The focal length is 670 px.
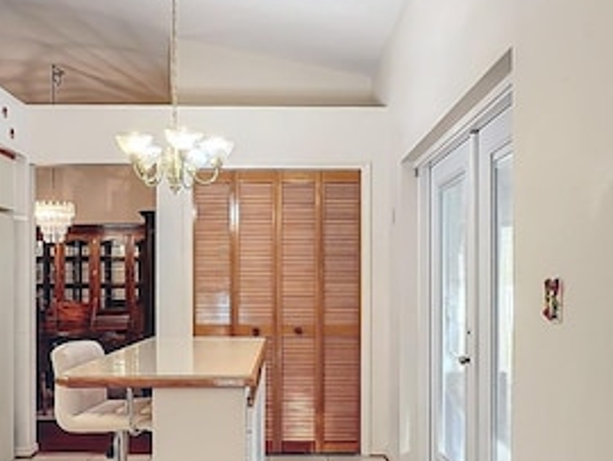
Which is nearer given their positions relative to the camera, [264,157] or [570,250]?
[570,250]

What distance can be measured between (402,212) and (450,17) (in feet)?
5.71

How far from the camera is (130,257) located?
24.6 ft

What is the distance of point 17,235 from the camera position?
4974mm

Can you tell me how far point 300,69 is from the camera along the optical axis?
562 centimetres

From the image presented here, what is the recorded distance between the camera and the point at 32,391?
4920mm

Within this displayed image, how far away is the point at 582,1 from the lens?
185 cm

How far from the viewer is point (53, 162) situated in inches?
199

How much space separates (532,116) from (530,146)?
0.09m

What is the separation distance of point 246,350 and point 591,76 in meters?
1.99

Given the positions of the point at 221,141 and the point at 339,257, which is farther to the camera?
the point at 339,257

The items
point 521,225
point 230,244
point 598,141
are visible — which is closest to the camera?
point 598,141

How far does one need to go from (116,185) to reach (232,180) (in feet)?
11.5

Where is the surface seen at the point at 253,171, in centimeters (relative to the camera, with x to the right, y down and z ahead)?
(-40, -41, 498)

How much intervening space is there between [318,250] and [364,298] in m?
0.48

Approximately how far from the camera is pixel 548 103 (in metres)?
2.09

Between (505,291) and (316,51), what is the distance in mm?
2885

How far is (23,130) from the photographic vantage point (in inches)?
193

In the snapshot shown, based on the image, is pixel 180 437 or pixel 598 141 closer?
pixel 598 141

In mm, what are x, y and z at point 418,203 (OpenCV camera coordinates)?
(773, -168, 4704)

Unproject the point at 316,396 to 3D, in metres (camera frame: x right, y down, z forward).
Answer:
(0.07, 1.25, 4.91)

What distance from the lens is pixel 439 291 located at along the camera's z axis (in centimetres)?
434

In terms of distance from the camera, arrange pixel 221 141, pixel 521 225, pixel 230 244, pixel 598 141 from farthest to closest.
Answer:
1. pixel 230 244
2. pixel 221 141
3. pixel 521 225
4. pixel 598 141
